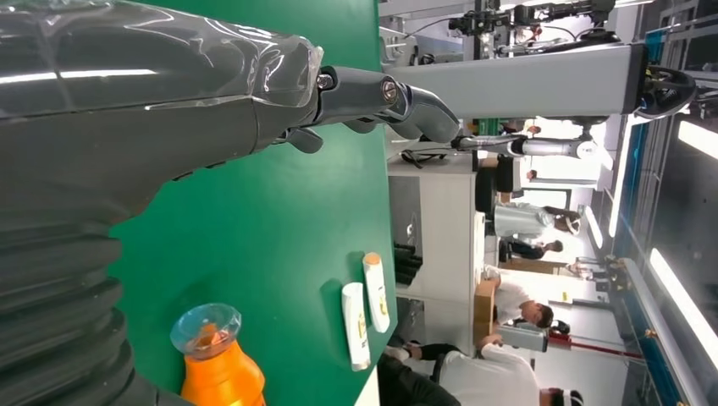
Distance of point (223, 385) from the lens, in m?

0.350

